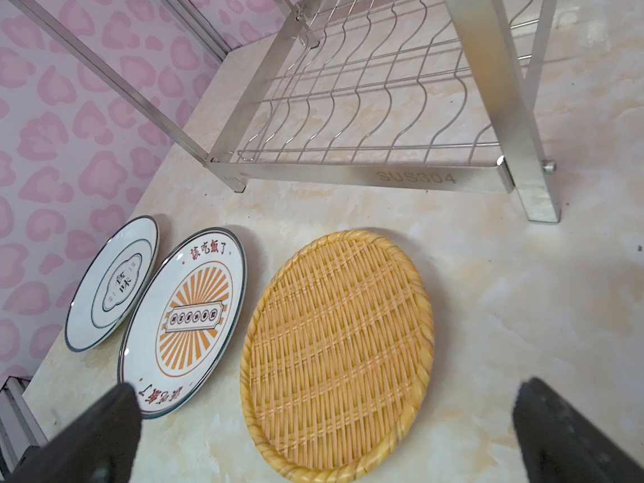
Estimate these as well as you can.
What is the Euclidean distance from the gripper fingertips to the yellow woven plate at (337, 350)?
0.22 metres
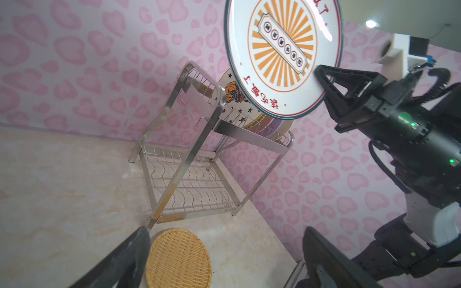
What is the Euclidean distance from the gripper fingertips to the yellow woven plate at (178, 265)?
0.42 metres
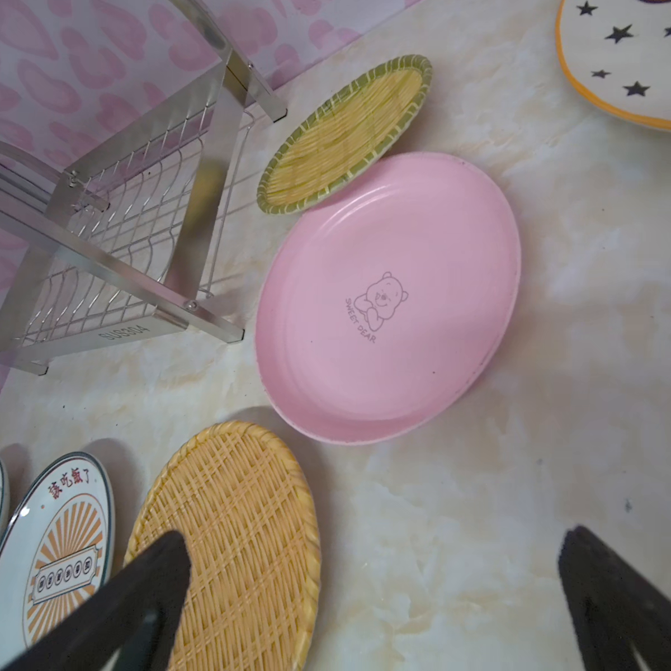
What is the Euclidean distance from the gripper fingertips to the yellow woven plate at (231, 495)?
0.21 metres
